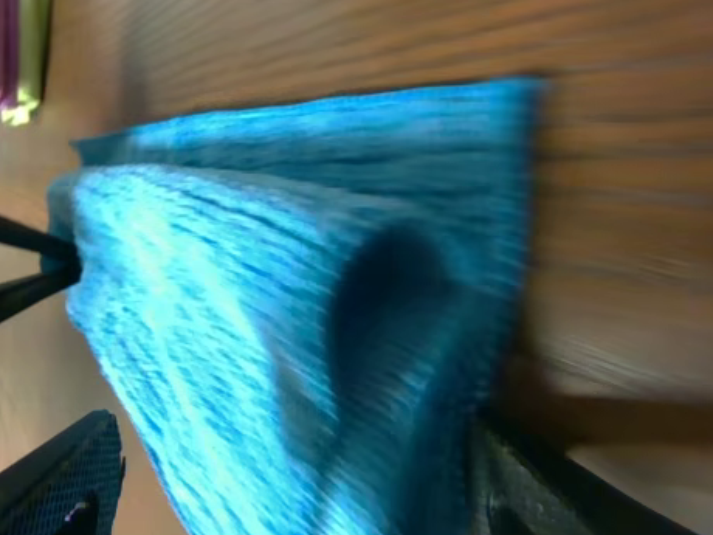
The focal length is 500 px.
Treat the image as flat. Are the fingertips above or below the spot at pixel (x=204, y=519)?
above
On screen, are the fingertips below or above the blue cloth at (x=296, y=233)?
below
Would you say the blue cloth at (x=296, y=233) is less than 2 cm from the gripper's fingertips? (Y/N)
N
